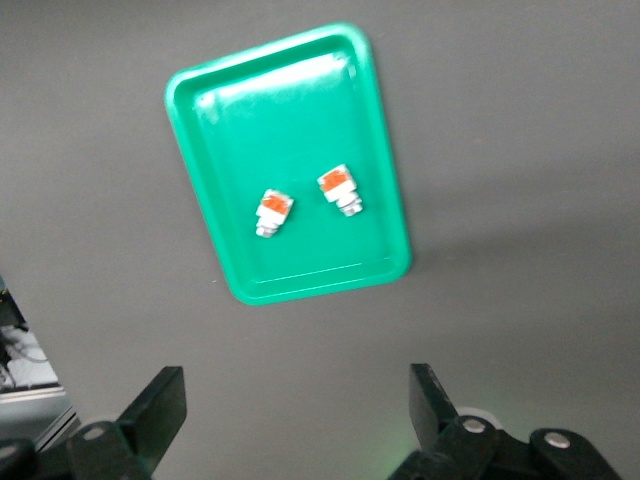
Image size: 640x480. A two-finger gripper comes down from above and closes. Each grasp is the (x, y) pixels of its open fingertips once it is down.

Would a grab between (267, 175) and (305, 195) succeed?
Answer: No

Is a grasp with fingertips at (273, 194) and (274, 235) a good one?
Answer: No

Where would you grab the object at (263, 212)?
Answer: [[255, 203], [293, 221]]

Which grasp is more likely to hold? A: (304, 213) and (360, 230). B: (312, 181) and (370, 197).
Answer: B

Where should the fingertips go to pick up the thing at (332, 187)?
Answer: [[325, 201], [362, 178]]

